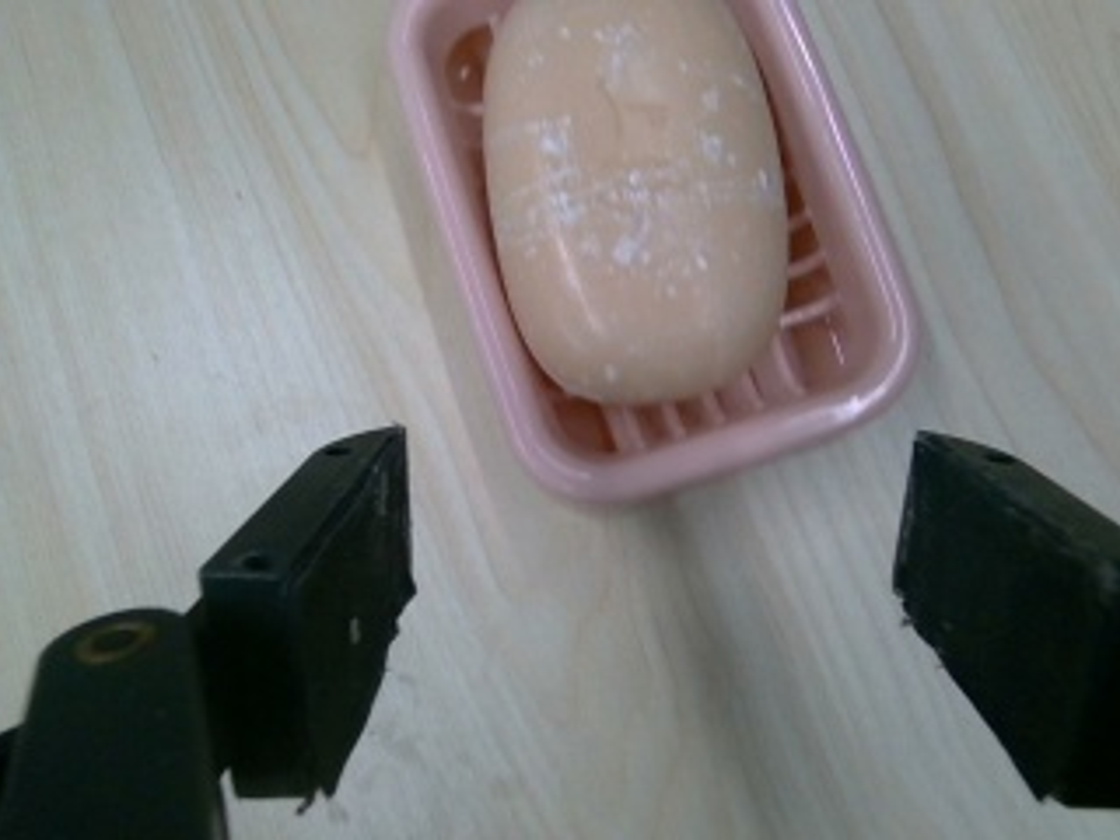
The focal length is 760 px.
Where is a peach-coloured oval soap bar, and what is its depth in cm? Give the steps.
Pixel: (628, 138)
Edges: (491, 201), (782, 201)
Size in pixels = 782 − 491 = 291 px
True size ≈ 5.6 cm
Distance = focal length × true size / size in pixels = 760 × 5.6 / 291 = 14.6 cm
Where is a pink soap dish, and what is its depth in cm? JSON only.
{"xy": [603, 453], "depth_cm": 15.4}
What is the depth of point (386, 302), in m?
0.188
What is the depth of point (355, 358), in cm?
18.6
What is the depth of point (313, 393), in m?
0.186
